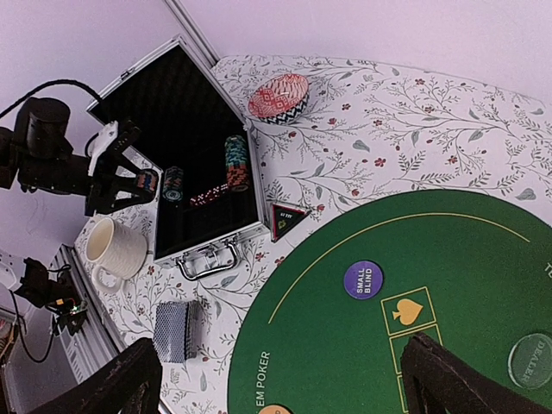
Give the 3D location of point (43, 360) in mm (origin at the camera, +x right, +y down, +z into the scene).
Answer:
(-585, 389, 500)

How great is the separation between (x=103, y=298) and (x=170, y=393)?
0.878ft

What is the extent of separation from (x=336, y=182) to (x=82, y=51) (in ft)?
2.28

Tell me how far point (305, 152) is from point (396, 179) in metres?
0.16

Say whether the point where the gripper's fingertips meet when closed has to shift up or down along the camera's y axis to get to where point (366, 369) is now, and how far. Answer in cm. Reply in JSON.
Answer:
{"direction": "down", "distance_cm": 12.7}

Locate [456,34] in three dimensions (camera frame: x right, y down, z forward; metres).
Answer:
(0.285, -0.272, 0.353)

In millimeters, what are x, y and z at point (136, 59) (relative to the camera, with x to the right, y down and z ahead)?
(-389, -404, 681)

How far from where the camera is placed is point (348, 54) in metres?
0.55

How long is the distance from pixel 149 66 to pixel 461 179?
0.47 meters

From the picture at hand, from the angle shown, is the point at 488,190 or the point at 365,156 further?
the point at 365,156

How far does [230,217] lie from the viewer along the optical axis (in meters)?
0.45

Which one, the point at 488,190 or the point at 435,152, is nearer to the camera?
the point at 488,190

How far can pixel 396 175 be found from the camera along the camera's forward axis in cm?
38.5

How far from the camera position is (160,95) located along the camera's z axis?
0.43 meters

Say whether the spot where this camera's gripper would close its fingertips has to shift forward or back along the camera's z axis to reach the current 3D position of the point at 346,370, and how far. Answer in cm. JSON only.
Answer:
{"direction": "forward", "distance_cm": 19.3}

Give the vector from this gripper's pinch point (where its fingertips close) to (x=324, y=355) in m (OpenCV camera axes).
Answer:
(0.053, 0.120, 0.212)

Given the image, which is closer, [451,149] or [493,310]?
[493,310]

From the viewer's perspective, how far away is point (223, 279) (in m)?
0.42

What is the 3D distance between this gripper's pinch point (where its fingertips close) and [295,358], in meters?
0.26

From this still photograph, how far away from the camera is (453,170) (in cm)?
34.9

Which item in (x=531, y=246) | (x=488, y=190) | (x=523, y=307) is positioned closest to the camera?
(x=523, y=307)

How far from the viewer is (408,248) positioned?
32.7 centimetres

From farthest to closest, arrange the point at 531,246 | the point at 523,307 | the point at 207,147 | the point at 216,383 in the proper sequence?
the point at 207,147 → the point at 216,383 → the point at 531,246 → the point at 523,307

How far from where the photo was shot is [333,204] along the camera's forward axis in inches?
15.95

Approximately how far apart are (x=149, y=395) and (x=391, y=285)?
11.54 inches

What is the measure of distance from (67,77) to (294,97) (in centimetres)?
57.3

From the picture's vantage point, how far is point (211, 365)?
1.160 feet
